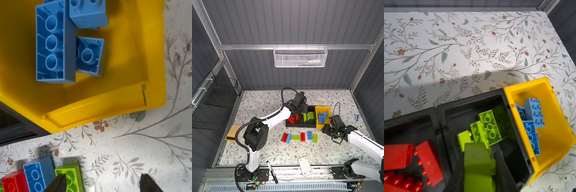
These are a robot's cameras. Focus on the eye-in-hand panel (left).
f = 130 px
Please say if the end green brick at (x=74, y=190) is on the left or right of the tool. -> Left
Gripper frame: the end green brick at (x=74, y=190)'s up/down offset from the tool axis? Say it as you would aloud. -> Down: seven centimetres
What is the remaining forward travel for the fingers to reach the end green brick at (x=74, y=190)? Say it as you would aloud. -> Four centimetres
